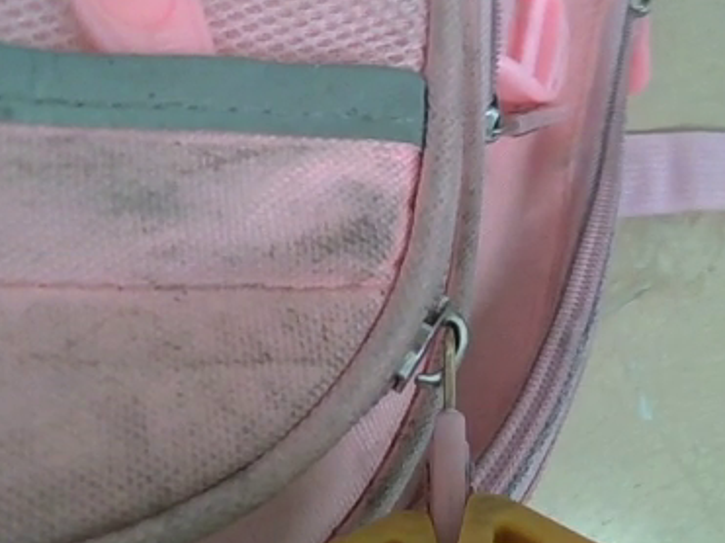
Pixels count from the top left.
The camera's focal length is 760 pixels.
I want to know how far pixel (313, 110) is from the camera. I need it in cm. 12.6 cm
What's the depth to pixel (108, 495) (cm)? 11.1 cm
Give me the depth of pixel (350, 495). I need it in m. 0.121 m
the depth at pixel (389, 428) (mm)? 123 mm
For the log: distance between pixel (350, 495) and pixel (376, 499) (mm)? 4 mm
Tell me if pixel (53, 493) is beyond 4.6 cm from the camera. yep
